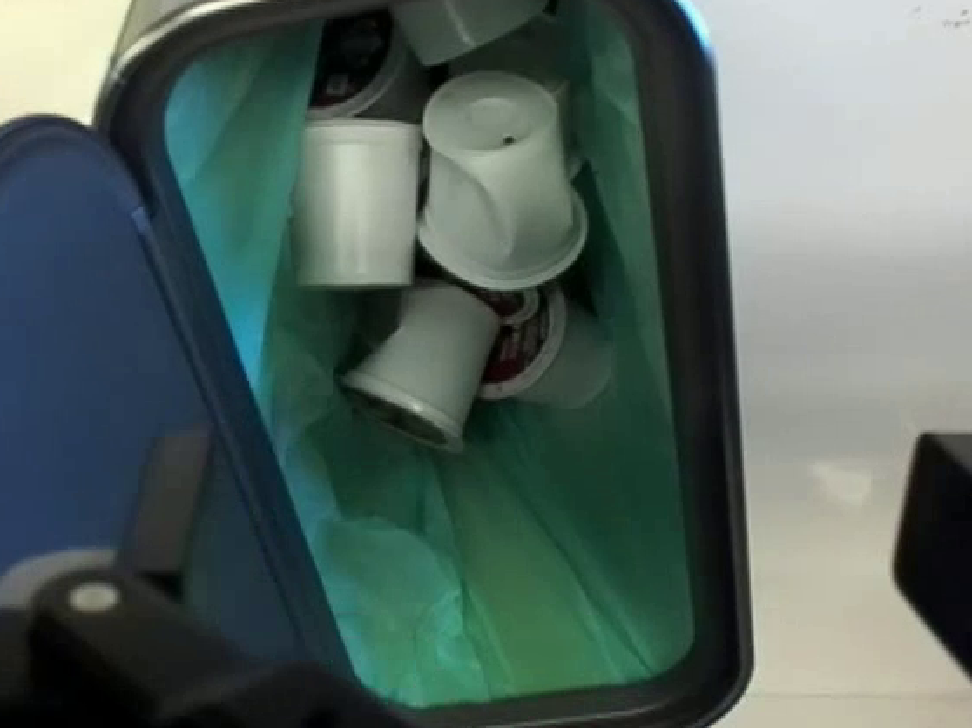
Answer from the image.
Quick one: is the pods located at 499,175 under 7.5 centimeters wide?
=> yes
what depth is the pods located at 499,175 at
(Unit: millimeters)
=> I'd say 343 millimeters.
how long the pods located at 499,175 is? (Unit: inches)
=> About 2.4 inches.
